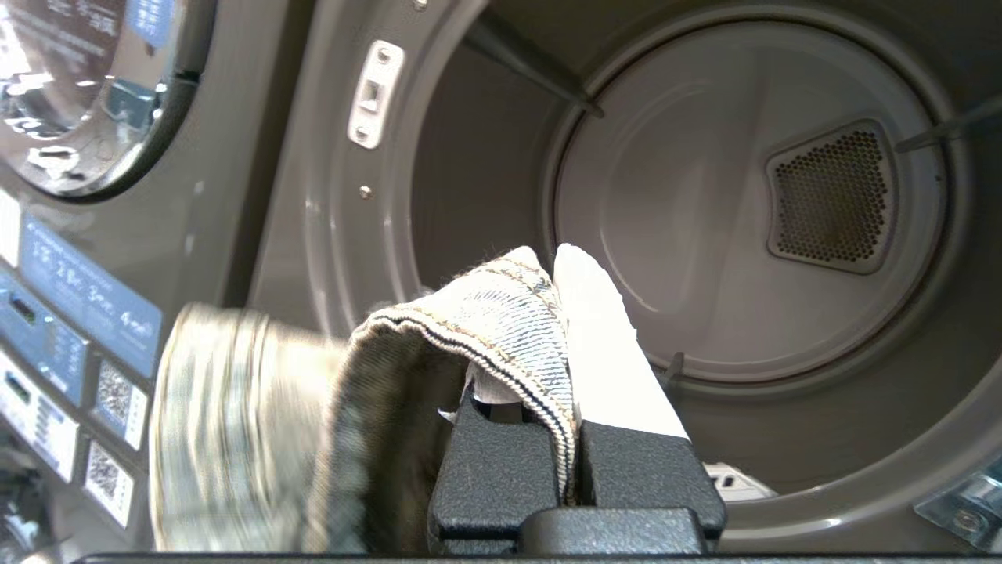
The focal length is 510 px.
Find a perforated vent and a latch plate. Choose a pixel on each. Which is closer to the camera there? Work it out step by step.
Perforated vent: pixel (834, 197), depth ≈ 78.3 cm
Latch plate: pixel (372, 94), depth ≈ 39.9 cm
Comparison: 39.9 < 78.3
Answer: latch plate
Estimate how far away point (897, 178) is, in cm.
73.3
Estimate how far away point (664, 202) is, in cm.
92.4
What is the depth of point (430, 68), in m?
0.382
